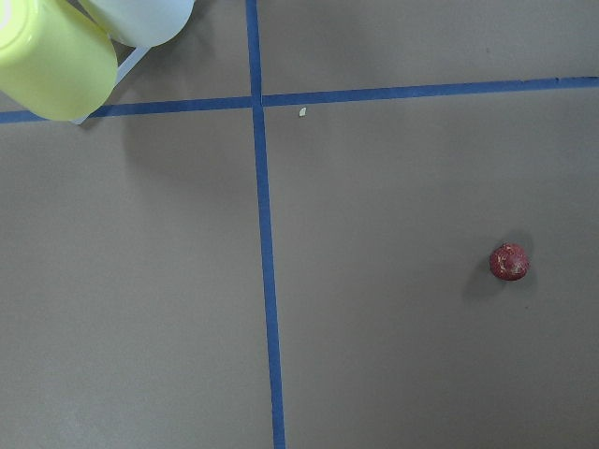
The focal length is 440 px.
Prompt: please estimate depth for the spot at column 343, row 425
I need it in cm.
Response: 38 cm

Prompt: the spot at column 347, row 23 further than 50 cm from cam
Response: no

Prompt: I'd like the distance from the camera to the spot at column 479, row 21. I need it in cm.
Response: 38 cm

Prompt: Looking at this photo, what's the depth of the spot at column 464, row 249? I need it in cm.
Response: 38 cm

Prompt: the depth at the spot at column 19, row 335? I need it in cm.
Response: 38 cm

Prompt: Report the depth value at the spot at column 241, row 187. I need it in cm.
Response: 38 cm

